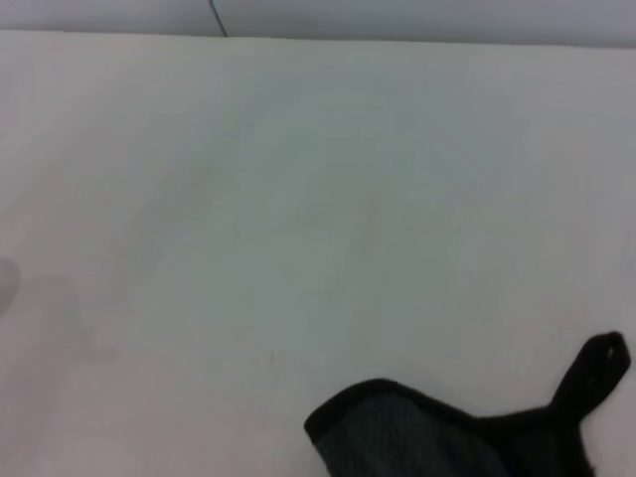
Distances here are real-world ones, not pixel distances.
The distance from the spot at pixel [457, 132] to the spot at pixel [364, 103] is 8 cm.
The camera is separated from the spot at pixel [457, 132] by 38 cm.
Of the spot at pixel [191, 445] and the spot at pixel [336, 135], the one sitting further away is the spot at pixel [336, 135].
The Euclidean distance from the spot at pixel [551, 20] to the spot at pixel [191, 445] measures 34 cm.
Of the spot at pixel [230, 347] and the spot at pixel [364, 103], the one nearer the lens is the spot at pixel [230, 347].
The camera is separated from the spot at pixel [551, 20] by 40 cm.
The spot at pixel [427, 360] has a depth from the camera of 28 cm.
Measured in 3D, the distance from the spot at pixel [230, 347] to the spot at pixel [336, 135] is 17 cm.
